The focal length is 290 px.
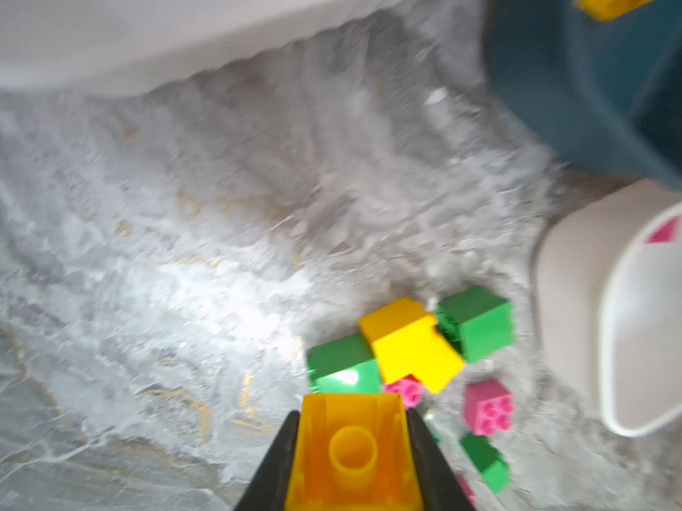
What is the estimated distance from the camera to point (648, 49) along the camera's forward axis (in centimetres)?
19.7

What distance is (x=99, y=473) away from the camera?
18.0 centimetres

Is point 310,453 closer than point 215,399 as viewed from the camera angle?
Yes

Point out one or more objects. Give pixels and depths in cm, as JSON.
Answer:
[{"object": "yellow brick", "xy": [354, 452], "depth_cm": 7.6}]

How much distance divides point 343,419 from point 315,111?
0.14 m

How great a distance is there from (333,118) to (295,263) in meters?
0.08

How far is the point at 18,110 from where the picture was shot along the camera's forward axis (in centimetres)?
13.4

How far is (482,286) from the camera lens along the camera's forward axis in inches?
8.51

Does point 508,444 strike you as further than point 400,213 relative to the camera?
Yes

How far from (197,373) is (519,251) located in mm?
242

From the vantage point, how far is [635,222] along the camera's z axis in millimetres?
158

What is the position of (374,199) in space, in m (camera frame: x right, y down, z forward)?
(0.021, -0.033, 0.181)

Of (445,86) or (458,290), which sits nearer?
(445,86)

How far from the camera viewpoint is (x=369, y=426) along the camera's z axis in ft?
0.28

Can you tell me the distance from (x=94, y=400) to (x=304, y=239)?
0.15 m

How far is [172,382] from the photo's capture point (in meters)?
0.18

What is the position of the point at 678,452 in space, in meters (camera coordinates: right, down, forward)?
(0.448, 0.243, 0.355)

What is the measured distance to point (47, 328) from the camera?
0.16 metres
